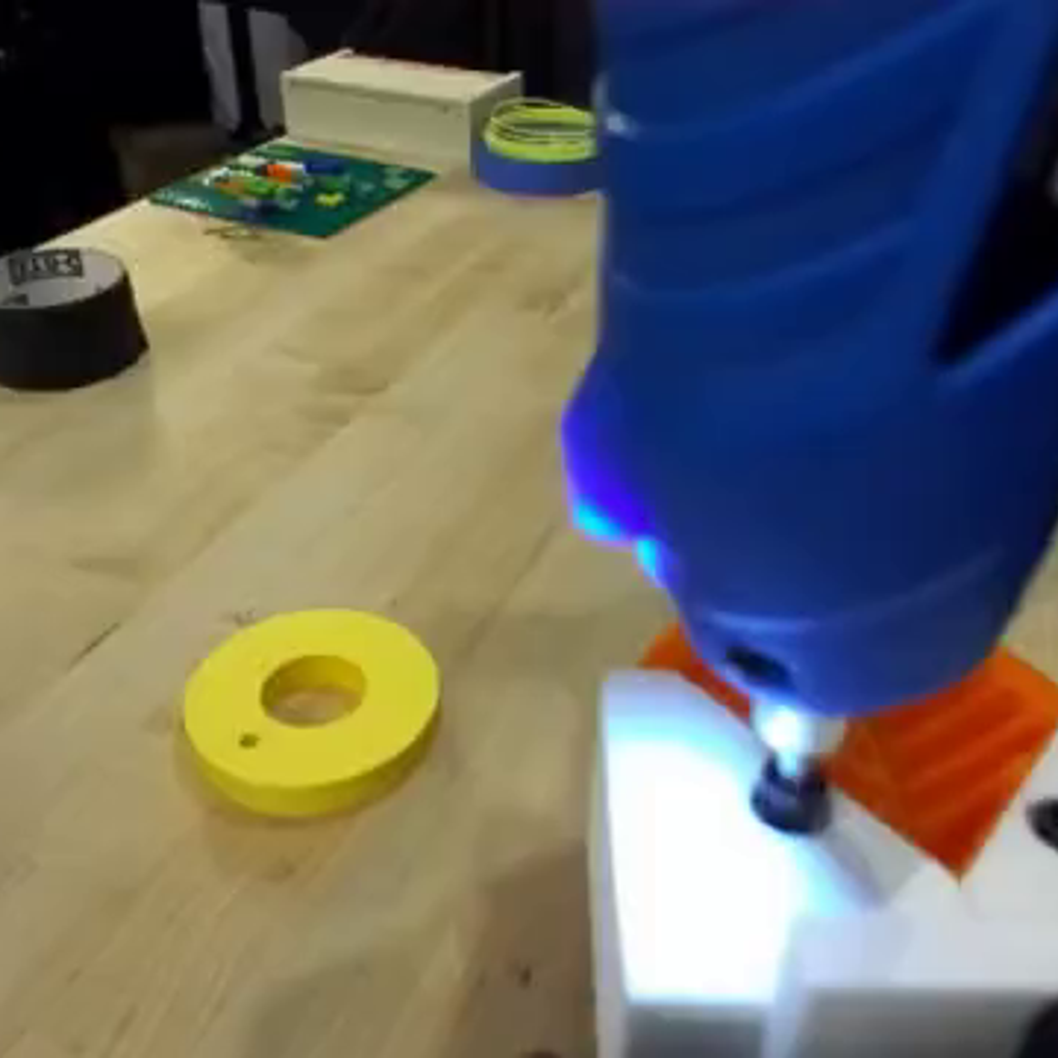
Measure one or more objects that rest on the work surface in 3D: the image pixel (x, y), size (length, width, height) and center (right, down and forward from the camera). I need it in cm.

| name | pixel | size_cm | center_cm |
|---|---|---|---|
| yellow ring | [257, 762] | [8.5, 8.4, 1.6] | [-7.7, 6.7, 38.4] |

